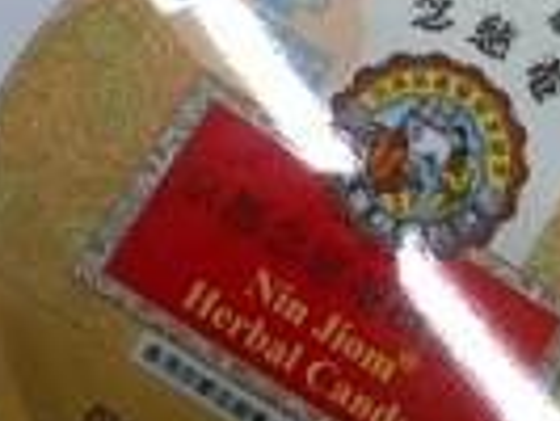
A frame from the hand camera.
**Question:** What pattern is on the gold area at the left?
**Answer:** It has a swirling, leafy pattern with greenish round shapes.

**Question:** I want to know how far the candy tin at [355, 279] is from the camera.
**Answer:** Close to 0.068 m.

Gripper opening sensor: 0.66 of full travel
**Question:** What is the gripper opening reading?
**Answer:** 0.66 of full travel

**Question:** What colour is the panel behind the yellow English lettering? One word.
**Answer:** Red

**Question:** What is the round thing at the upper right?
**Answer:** It is a printed emblem with a scalloped brown edge and figures in the middle.

